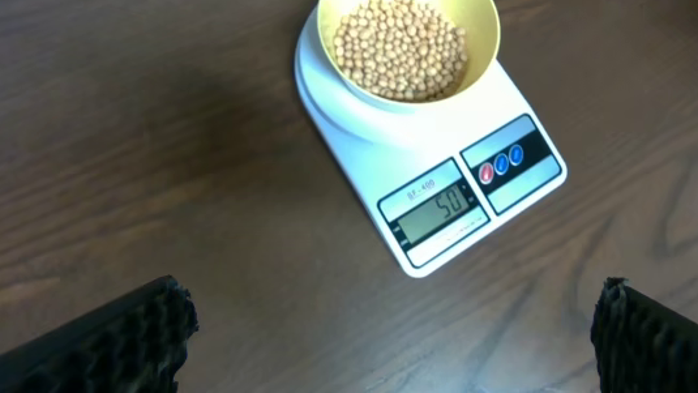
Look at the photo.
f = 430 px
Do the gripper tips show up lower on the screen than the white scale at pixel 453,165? yes
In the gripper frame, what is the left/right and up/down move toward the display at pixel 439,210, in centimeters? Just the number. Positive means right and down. (+3.0, +9.6)
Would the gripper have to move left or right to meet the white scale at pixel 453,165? right
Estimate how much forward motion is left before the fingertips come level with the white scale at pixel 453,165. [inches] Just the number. 8.2
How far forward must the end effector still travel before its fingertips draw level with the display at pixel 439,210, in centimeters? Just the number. 18.7
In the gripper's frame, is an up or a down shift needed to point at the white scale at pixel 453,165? down
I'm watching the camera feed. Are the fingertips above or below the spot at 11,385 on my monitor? above
